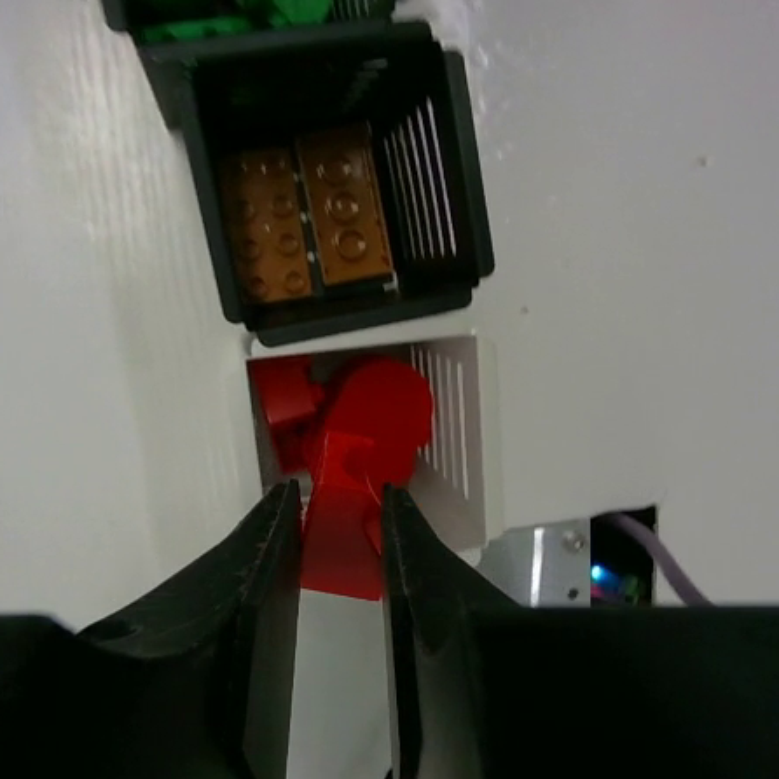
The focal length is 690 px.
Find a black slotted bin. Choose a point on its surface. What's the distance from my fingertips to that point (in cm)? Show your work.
Where the fingertips would meet: at (342, 505), depth ≈ 14.9 cm
Black slotted bin: at (255, 91), depth ≈ 21.8 cm
Ahead = object depth − fingertip depth = 21.8 − 14.9 = 6.9 cm
Right of the fingertips ≈ -3.1 cm
Down from the fingertips ≈ -12.4 cm
Total distance = √(ahead² + right² + down²) = √(6.9² + (-3.1)² + (-12.4)²) = 14.5 cm
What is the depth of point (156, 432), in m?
0.305
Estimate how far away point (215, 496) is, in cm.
31.6
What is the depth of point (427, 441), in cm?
27.4
